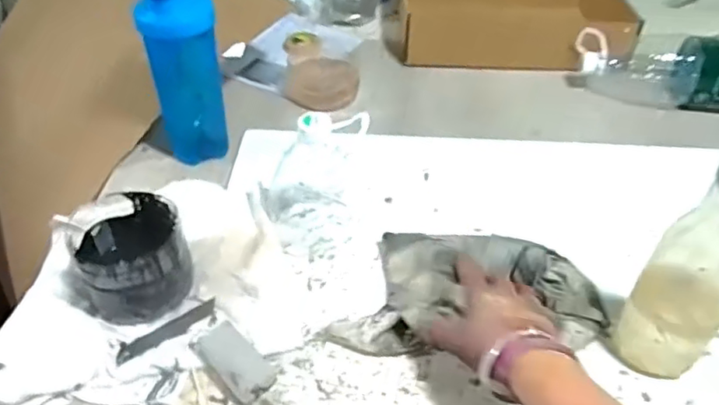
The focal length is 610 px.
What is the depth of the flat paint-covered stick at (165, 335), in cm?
56.9
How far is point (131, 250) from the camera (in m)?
0.545
